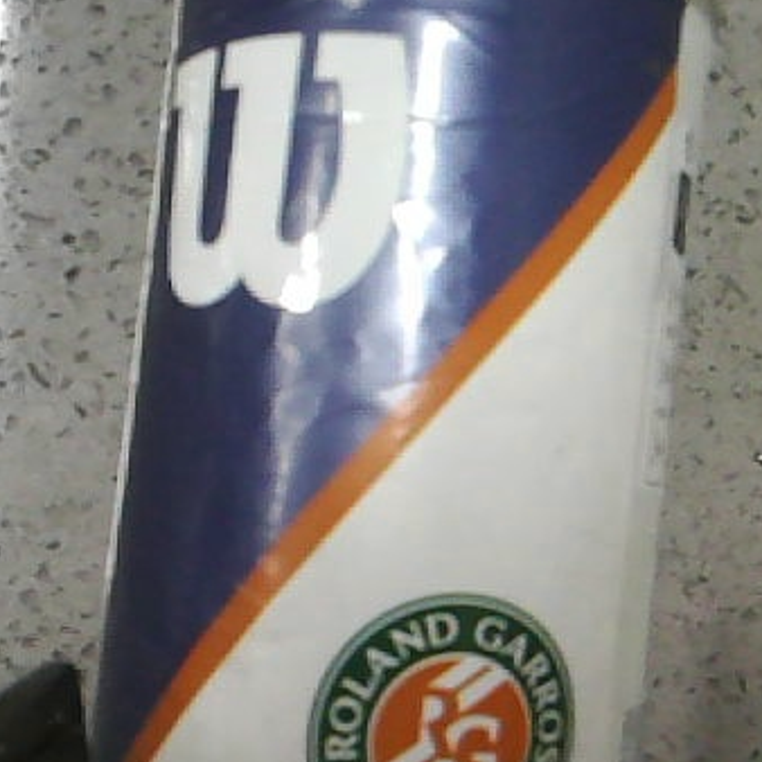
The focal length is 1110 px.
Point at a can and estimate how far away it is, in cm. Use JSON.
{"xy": [418, 456], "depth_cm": 11.4}
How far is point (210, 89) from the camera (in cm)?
12.0
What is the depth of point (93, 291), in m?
0.178
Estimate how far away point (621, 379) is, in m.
0.123
